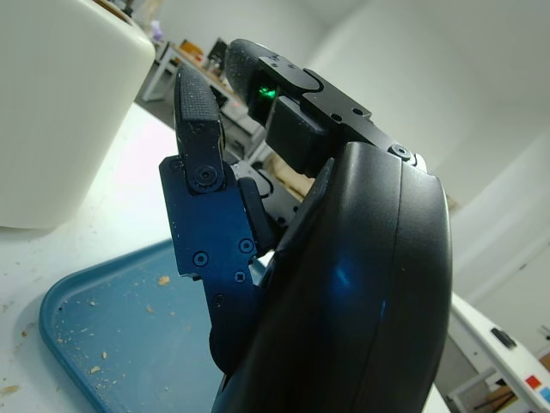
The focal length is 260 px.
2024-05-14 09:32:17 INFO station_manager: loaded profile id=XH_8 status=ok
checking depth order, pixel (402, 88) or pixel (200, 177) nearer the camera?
Pixel (200, 177).
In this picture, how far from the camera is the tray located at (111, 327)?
Approximately 0.17 m.
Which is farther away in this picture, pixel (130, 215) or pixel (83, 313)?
Pixel (130, 215).
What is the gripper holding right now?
Nothing
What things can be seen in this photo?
A black robot gripper, a blue tray with crumbs, a white rounded object, a white tabletop, and other tables in the background.
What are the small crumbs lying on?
Most of the crumbs are on the blue tray, with a few on the white table beside it.
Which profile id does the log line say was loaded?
XH_8
